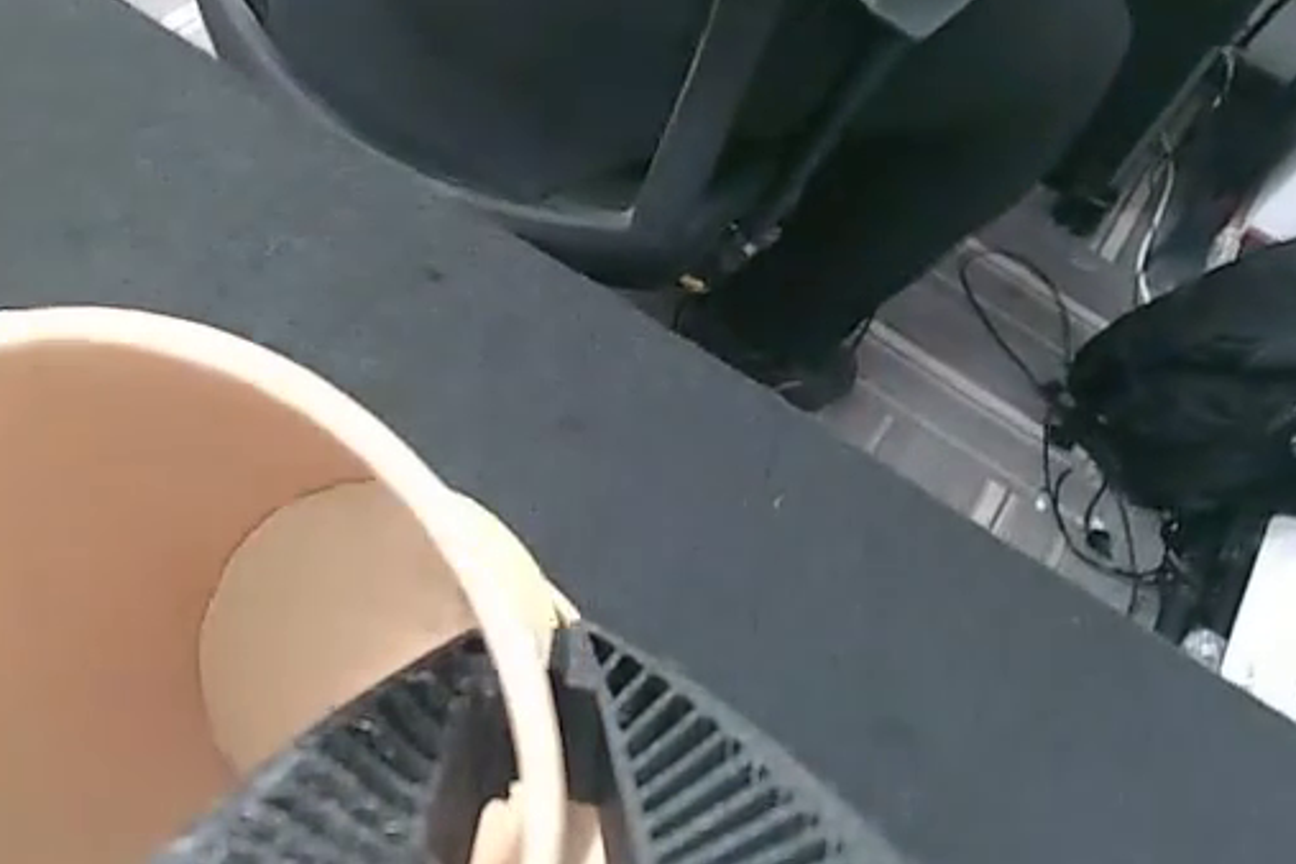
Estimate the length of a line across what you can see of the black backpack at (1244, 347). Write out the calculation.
True size ≈ 17.5 cm
Edge pixels: (1244, 256), (1244, 509)
Apparent size = 509 - 256 = 253 px
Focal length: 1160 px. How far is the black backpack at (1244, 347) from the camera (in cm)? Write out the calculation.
Depth = focal length * true size / apparent size = 1160 * 17.5 / 253 = 80.2 cm
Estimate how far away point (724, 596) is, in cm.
37.0
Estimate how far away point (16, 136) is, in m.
0.406
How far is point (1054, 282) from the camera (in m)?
0.974
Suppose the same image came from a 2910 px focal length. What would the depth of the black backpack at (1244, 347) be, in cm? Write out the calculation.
Depth = focal length * true size / apparent size = 2910 * 17.5 / 253 = 201.3 cm
